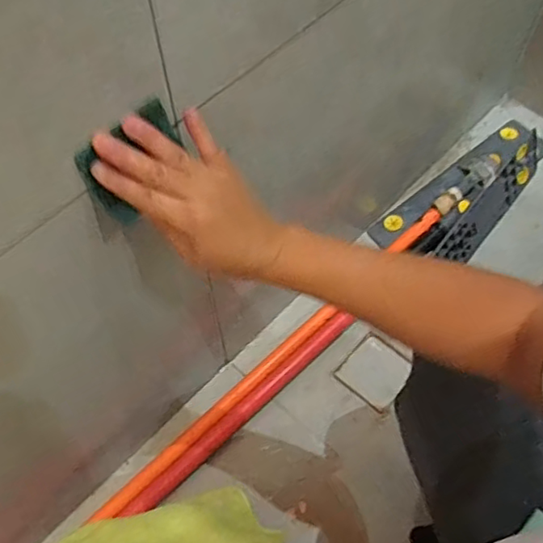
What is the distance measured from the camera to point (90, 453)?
74.3 cm

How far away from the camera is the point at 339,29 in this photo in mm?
567

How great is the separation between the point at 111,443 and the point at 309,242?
1.517 ft

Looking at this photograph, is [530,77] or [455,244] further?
[530,77]

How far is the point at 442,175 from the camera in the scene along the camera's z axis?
1.071 m

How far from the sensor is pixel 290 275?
457 millimetres

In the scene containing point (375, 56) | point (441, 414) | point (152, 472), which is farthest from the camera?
point (152, 472)

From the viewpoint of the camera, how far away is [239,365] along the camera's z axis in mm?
902

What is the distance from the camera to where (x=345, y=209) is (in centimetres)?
94.3

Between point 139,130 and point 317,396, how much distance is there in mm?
562

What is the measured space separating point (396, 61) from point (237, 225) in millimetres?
384

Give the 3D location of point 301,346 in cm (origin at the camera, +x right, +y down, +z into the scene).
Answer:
(4.5, 11.1, 87.5)

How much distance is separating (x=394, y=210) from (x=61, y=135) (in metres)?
0.733

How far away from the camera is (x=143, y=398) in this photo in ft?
2.541

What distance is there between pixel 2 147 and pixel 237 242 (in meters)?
0.168

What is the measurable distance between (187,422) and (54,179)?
54.1 cm

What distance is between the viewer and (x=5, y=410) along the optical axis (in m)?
0.526

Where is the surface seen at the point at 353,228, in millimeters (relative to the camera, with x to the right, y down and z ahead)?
(137, -72, 996)

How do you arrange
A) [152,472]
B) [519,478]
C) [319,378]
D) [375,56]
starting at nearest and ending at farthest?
[519,478]
[375,56]
[152,472]
[319,378]

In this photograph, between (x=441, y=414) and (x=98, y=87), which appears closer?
(x=98, y=87)

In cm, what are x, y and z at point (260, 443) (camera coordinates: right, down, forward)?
(-1.6, 24.8, 84.9)

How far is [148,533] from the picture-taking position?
53.8 centimetres

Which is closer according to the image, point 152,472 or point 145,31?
point 145,31
